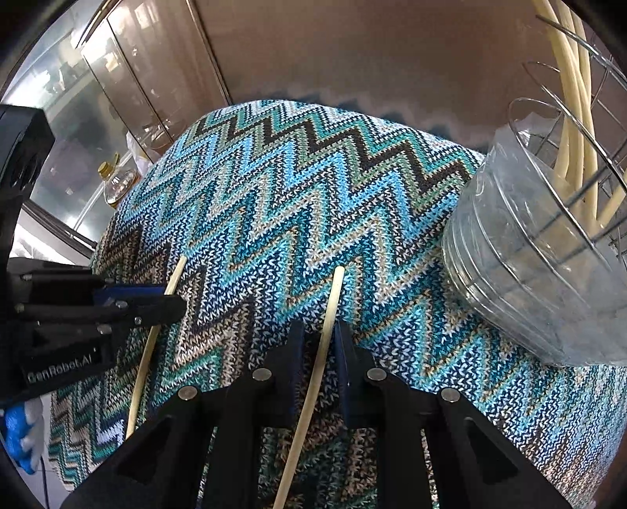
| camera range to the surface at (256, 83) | 8.6 inches |
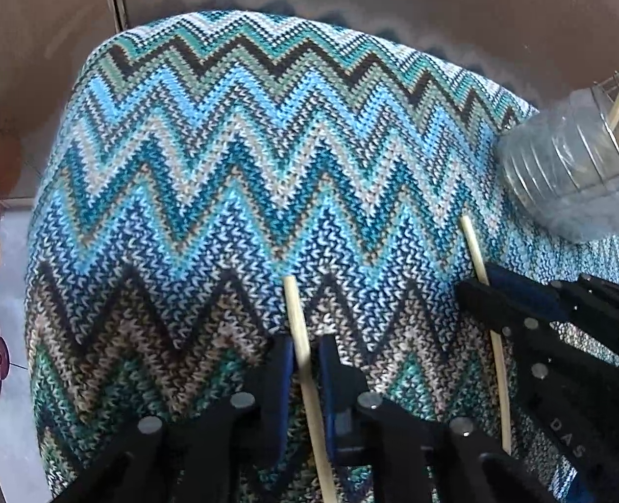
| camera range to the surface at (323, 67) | 6.5 inches |
